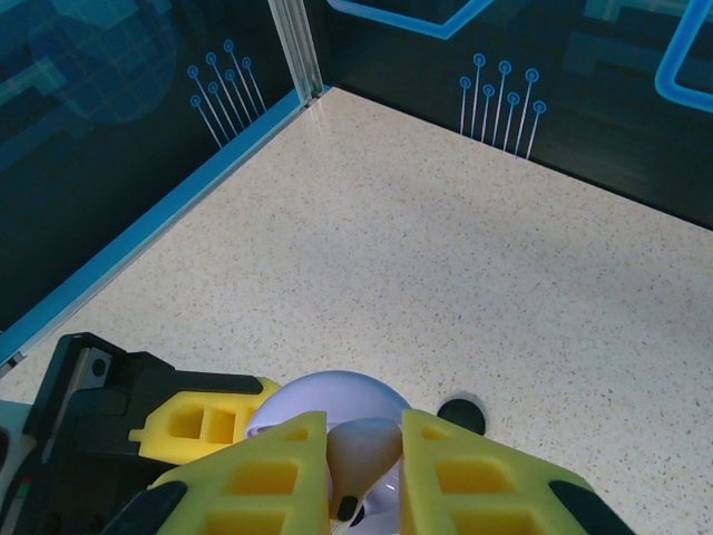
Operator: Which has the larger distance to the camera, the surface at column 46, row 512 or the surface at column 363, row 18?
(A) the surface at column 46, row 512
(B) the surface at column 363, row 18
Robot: (B)
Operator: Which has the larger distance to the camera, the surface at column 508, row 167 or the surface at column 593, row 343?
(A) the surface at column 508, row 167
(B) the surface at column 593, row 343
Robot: (A)
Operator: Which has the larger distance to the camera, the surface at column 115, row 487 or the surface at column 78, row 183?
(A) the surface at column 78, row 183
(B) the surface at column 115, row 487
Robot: (A)
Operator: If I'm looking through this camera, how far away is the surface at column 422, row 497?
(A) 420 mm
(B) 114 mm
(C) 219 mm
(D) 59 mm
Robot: (D)
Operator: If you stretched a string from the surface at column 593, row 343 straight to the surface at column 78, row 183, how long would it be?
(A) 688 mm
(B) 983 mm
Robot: (A)
